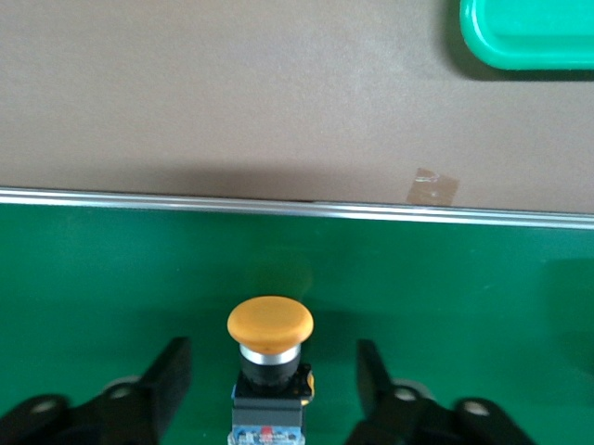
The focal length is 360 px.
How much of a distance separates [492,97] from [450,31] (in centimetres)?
4.7

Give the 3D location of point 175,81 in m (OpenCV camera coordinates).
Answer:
(-0.076, -0.088, 0.218)

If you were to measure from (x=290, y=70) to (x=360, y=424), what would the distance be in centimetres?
19.2

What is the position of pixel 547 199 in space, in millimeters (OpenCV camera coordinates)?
(163, -16, 234)

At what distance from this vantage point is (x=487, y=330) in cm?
18.2

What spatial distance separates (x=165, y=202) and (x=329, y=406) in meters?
0.138

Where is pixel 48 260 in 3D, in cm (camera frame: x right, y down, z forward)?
(-12.3, 1.8, 17.4)

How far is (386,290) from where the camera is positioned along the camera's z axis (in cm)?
17.7

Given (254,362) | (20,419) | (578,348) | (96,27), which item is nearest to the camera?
(20,419)

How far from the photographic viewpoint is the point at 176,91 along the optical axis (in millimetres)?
220

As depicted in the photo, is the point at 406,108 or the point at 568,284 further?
the point at 406,108

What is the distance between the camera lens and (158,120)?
0.225 metres

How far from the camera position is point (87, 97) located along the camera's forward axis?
0.221 meters

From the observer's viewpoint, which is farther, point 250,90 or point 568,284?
point 250,90

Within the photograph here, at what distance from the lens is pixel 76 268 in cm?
17.6

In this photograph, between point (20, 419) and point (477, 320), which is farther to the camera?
point (477, 320)

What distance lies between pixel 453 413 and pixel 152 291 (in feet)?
0.464

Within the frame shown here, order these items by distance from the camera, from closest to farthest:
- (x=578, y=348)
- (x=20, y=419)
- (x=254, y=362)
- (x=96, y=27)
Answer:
(x=20, y=419)
(x=254, y=362)
(x=578, y=348)
(x=96, y=27)

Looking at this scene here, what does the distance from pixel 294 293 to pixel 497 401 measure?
4.96 inches

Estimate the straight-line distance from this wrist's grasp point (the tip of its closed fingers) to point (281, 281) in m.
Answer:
0.034

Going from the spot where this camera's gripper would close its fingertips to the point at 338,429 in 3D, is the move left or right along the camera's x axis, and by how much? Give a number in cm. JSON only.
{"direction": "right", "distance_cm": 3.2}

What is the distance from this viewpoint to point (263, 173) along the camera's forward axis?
0.764 ft

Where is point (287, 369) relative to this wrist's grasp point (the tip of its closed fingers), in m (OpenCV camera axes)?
(0.005, 0.008, 0.002)

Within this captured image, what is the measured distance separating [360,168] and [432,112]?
0.055 metres

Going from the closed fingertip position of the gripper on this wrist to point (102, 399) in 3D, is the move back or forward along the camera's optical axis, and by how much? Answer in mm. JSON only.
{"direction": "back", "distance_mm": 57}

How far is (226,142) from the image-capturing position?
0.228m

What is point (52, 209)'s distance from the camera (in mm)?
167
